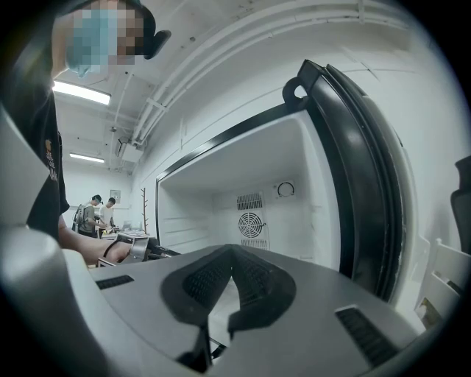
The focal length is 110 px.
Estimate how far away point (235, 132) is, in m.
0.151
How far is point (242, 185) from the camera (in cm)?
36.3
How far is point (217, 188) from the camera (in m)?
0.382
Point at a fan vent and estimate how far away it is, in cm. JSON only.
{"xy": [252, 200], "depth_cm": 34.7}
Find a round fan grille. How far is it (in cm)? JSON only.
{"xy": [251, 225], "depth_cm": 33.0}
